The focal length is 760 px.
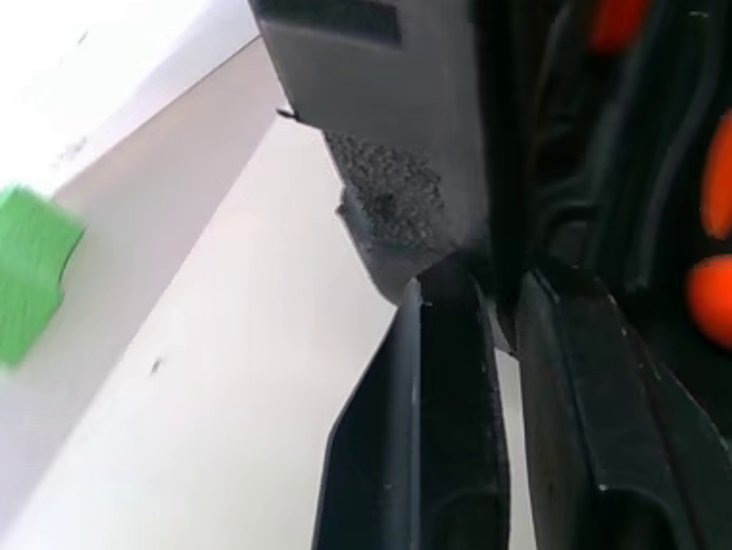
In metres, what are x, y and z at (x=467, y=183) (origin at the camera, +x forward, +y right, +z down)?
(0.087, 0.012, -0.011)

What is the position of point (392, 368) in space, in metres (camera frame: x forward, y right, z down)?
(0.073, 0.003, 0.009)

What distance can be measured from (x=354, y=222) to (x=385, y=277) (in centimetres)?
1.5

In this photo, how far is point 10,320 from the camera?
0.37m

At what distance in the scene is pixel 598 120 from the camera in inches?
5.39

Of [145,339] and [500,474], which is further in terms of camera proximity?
[145,339]

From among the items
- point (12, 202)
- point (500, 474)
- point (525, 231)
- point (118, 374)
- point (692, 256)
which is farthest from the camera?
point (12, 202)

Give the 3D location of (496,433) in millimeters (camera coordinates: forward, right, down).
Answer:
(66, 11, 14)

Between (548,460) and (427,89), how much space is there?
0.04 m

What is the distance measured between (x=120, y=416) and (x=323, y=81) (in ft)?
0.70

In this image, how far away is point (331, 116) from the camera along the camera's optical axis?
0.09m

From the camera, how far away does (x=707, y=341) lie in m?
0.12

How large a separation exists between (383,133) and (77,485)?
0.719ft

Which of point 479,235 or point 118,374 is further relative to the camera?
point 118,374

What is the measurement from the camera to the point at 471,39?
0.07m

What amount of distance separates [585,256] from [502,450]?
0.231ft

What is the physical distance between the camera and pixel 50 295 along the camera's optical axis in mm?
378

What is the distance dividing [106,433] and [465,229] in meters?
0.21

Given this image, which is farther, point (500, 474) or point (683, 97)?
point (683, 97)

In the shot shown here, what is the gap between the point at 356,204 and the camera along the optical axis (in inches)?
4.46

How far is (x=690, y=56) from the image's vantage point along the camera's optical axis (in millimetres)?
144

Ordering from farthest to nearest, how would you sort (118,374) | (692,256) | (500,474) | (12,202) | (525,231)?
(12,202) > (118,374) > (692,256) > (525,231) > (500,474)

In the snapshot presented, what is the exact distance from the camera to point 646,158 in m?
0.13
